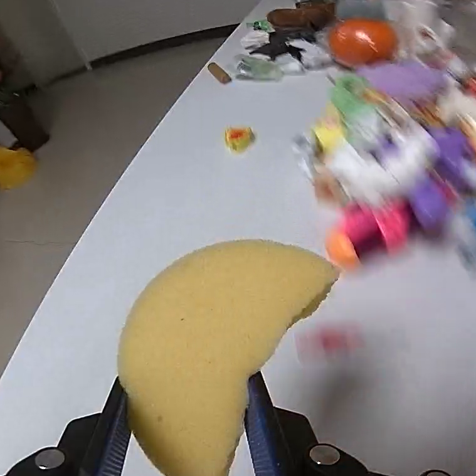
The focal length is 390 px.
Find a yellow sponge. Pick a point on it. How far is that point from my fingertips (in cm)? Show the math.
Where the fingertips would meet: at (192, 397), depth ≈ 12.9 cm
Yellow sponge: at (211, 319), depth ≈ 11.9 cm
Ahead = object depth - fingertip depth = 11.9 - 12.9 = -1.0 cm
Right of the fingertips ≈ 0.6 cm
Down from the fingertips ≈ -2.8 cm
Total distance = √(ahead² + right² + down²) = √((-1.0)² + 0.6² + (-2.8)²) = 3.0 cm
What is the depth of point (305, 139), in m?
0.342
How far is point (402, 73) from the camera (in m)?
0.333
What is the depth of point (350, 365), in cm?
24.4
